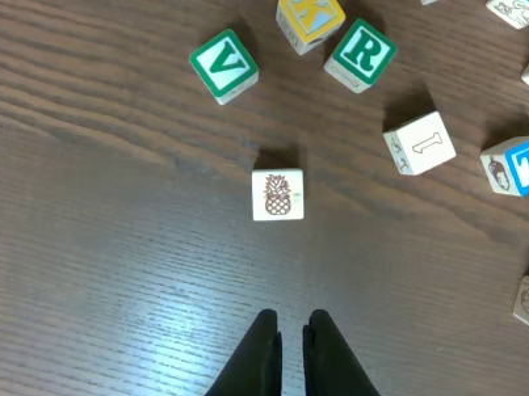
Would a 0.69 inches slot accommodate the plain cube at pixel column 422, row 148 widthwise?
(a) No
(b) Yes
Answer: (a)
So how far is the plain cube at pixel column 422, row 148 from the yellow-faced cube at pixel column 310, row 13?
(a) 4.1 inches
(b) 2.1 inches
(c) 0.6 inches
(d) 1.1 inches
Answer: (a)
Tell me the distance between the camera and the plain cube at pixel column 422, row 148.
(a) 19.5 inches
(b) 71.7 inches
(c) 37.4 inches
(d) 10.2 inches
Answer: (d)
What is the distance between the camera and the yellow-faced cube at pixel column 310, row 13?
(a) 9.7 inches
(b) 18.3 inches
(c) 5.2 inches
Answer: (a)
